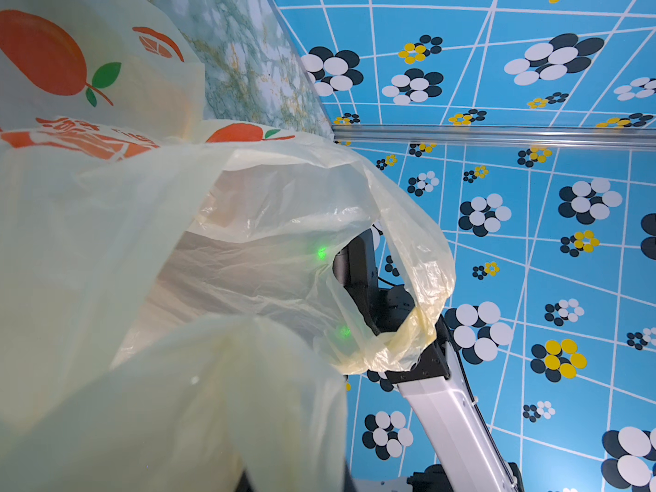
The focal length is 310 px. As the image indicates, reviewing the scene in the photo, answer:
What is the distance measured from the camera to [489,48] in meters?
0.571

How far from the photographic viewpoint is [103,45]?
185 mm

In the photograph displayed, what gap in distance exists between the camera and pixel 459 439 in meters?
0.330

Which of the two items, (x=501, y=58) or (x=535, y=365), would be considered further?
(x=535, y=365)

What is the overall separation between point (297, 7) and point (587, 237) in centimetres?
77.1

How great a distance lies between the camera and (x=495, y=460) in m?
0.335

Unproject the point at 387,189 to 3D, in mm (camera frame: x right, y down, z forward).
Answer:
(37, -35, 200)

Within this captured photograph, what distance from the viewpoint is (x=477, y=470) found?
0.332 meters

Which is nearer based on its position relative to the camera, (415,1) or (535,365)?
(415,1)

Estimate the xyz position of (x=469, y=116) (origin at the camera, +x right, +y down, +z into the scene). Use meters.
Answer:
(0.342, -0.299, 0.774)

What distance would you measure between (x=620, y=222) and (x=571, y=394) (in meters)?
0.363

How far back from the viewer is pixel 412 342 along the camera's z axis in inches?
11.41

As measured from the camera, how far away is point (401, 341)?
291 millimetres

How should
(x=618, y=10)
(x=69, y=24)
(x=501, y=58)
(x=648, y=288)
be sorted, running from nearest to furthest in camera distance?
(x=69, y=24) < (x=618, y=10) < (x=501, y=58) < (x=648, y=288)

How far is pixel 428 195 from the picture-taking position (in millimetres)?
848

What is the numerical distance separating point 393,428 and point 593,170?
2.402ft

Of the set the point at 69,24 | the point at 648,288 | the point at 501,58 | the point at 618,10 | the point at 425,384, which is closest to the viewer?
the point at 69,24

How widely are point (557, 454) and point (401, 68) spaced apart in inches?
32.06

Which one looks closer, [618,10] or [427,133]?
[618,10]

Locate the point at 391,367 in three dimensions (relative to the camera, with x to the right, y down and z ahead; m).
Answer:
(0.058, 0.104, 0.303)

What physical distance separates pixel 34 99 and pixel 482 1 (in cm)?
59.4

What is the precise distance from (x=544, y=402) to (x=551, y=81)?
622 millimetres

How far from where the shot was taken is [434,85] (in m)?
0.686
